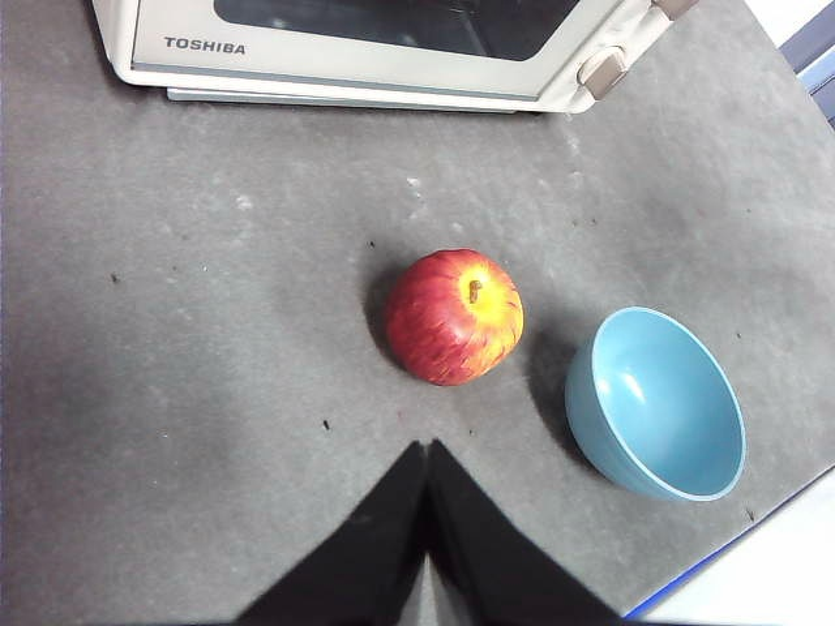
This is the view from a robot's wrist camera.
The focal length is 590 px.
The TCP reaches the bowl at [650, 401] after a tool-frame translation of 6.2 inches to the right, 5.3 inches down and 10.5 inches forward.
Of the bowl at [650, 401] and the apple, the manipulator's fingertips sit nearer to the apple.
